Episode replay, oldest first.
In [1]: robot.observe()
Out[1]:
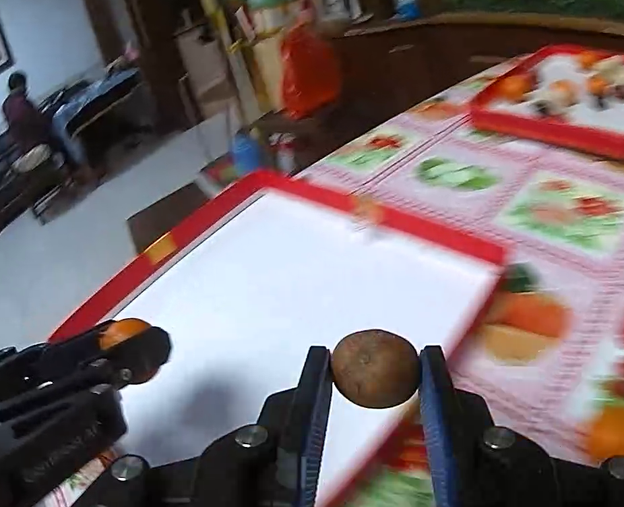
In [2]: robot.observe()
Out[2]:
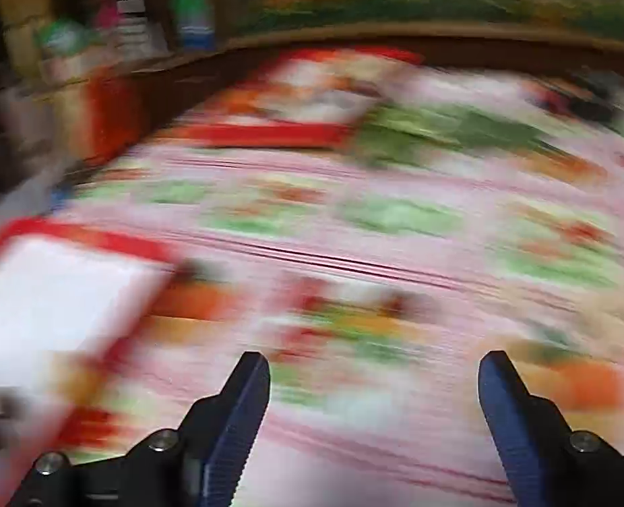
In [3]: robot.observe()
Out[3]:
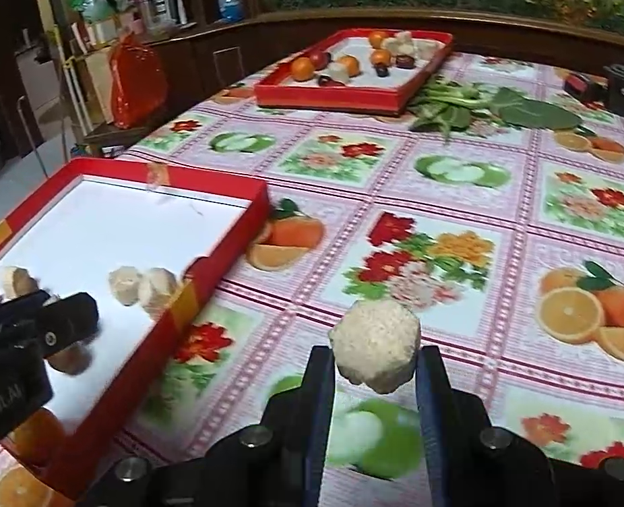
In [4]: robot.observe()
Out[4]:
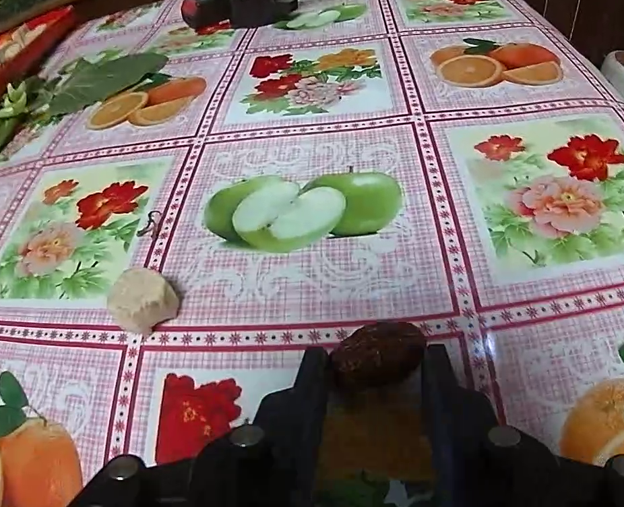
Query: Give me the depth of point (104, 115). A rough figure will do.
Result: 24 cm
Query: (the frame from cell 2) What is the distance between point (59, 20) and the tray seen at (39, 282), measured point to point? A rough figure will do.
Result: 177 cm
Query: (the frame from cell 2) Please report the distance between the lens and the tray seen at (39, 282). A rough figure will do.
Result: 30 cm
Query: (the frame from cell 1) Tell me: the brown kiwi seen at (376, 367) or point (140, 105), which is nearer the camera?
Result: the brown kiwi seen at (376, 367)
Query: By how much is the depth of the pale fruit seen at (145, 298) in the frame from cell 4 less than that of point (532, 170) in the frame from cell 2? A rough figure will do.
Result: 18 cm
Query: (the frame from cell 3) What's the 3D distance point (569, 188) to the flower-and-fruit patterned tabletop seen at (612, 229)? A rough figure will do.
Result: 6 cm
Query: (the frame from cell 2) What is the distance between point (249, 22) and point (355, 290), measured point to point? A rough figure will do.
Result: 132 cm
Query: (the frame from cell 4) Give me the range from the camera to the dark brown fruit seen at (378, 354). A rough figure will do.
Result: 11 cm
